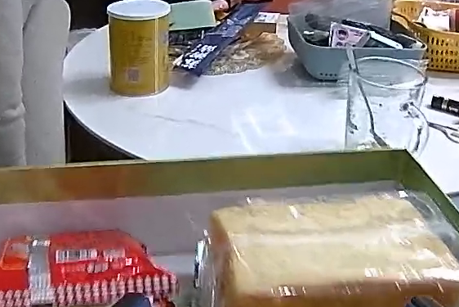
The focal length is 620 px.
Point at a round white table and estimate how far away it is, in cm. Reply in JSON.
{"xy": [274, 123], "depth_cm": 75.1}
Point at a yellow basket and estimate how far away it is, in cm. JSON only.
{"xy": [454, 42], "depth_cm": 90.5}
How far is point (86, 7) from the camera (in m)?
2.065
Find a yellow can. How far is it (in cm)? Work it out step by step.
Pixel: (137, 57)
Edge pixels: (108, 47), (168, 47)
Size in pixels = 168 - 108 = 60 px
Actual size ~ 8.0 cm
Depth = focal length * actual size / size in pixels = 620 * 8.0 / 60 = 82.7 cm
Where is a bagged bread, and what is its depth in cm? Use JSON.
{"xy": [323, 267], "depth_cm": 25.3}
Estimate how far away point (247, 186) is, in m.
0.356
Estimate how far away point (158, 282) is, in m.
0.270
